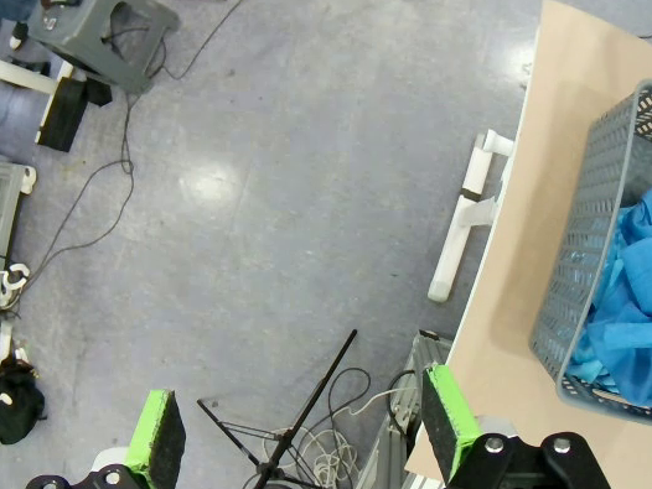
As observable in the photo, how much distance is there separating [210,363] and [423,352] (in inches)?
28.66

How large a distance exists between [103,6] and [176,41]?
0.37m

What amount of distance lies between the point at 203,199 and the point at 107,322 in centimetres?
60.1

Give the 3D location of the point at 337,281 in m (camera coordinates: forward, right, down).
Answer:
(1.369, 0.036, 0.113)

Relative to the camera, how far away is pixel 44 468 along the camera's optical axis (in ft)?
5.26

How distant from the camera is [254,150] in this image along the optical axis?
1393 millimetres

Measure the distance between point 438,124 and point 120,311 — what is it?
125.4cm

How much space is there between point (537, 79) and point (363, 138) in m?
0.91

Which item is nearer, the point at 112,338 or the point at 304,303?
the point at 304,303

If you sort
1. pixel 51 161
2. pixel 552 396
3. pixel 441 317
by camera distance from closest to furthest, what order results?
pixel 552 396, pixel 441 317, pixel 51 161

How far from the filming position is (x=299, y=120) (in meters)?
1.37

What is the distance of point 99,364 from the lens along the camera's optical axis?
4.979 feet

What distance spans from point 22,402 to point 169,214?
3.389 feet

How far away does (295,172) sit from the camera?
1376 mm

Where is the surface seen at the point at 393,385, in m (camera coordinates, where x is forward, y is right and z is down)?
(1.351, 0.214, 0.442)

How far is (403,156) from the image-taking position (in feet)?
4.35

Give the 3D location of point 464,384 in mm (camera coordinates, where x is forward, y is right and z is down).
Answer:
(472, 157, 157)

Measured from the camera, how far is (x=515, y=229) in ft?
1.50

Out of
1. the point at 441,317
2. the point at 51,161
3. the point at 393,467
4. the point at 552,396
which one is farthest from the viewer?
the point at 51,161

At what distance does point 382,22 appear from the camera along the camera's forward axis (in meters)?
1.32

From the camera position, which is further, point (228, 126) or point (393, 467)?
point (228, 126)

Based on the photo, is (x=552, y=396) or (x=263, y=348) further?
(x=263, y=348)

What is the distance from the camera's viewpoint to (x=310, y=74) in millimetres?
1358
